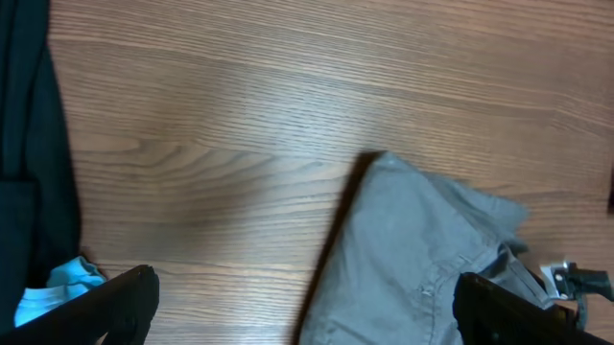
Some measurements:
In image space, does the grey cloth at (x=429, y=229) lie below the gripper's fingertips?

no

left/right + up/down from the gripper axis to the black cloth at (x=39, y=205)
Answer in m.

0.237 m to the left and 0.073 m down

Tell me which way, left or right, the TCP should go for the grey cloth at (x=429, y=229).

right

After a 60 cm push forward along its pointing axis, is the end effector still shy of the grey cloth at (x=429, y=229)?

no

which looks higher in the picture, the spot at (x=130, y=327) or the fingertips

the fingertips

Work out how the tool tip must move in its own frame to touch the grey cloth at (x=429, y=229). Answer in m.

0.144 m to the right, 0.149 m down and 0.231 m forward

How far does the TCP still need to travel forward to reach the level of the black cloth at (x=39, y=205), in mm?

161 mm

